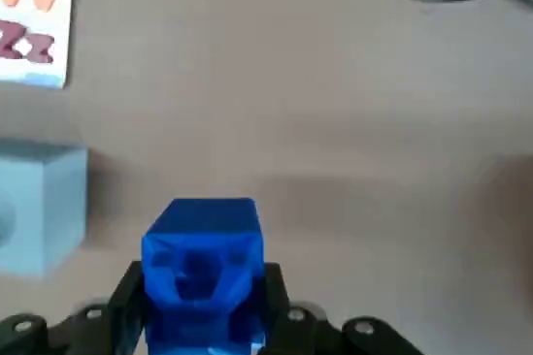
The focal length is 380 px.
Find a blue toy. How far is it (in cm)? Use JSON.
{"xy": [202, 278], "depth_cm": 13.5}
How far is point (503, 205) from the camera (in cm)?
34.8
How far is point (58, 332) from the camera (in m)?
0.11
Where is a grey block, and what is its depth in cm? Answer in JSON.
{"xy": [3, 206], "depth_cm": 29.2}
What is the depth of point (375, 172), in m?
0.35
